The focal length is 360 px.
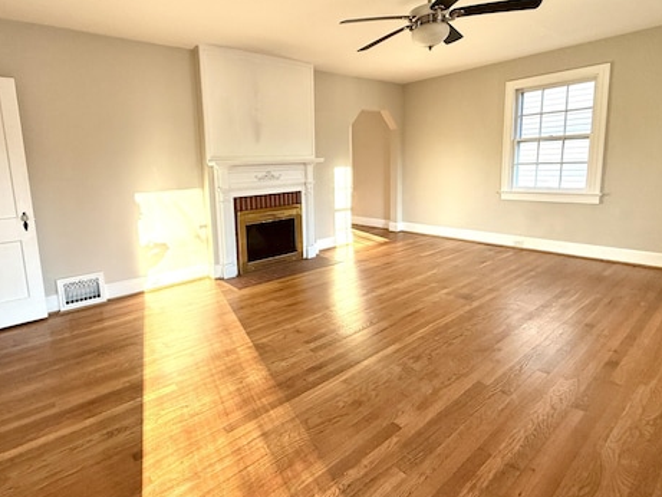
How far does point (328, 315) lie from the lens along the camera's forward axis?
3185 mm

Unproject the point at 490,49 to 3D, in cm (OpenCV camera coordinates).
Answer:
(192, -247, 455)

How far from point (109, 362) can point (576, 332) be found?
3.35 m

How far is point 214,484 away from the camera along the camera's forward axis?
1.55m

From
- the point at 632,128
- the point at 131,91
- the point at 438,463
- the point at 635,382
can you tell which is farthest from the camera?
the point at 632,128

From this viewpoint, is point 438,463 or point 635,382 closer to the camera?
point 438,463

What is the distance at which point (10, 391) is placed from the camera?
2059 millimetres

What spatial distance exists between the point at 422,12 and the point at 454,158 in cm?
373

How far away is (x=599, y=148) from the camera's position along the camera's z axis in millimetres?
4630

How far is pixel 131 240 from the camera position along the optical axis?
3.55m

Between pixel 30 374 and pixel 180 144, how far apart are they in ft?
8.25

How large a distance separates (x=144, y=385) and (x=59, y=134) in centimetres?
242

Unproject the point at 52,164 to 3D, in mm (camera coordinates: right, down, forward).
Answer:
(-2538, -765, 2943)

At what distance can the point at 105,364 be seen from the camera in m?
2.37

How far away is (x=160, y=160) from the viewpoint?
3617mm

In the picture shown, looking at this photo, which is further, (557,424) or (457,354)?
(457,354)

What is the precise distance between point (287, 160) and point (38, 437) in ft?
11.7

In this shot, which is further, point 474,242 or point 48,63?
point 474,242

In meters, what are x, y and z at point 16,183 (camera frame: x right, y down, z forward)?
(-2.63, -0.55, 2.68)

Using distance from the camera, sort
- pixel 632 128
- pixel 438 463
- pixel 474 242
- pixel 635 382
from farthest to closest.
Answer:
pixel 474 242
pixel 632 128
pixel 635 382
pixel 438 463

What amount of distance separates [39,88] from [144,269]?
194 cm

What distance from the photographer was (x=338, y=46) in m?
3.95

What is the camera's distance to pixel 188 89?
3711mm
